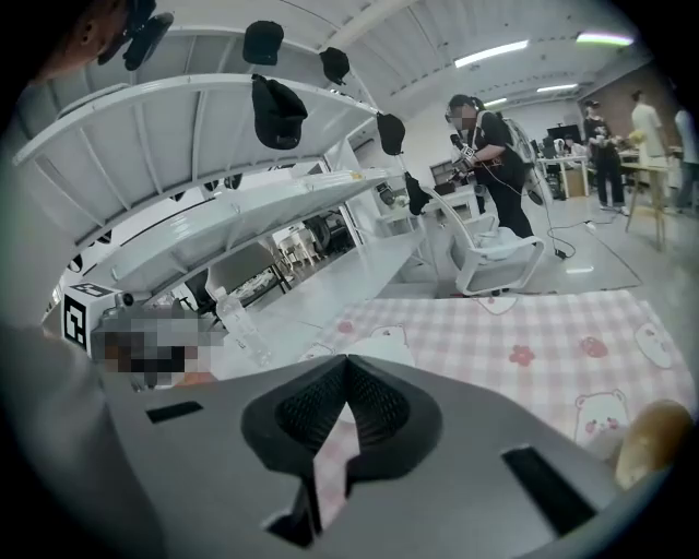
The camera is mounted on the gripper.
the spot at (481,312) vs the spot at (330,139) farther	the spot at (330,139)
the spot at (251,166) vs the spot at (322,414) farther	the spot at (251,166)
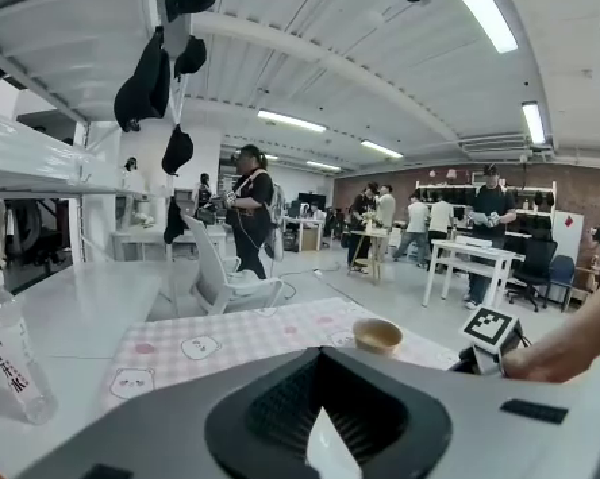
the spot at (487,150) vs the spot at (272,342) farther	the spot at (487,150)
the spot at (422,182) vs the spot at (127,242) farther	the spot at (422,182)
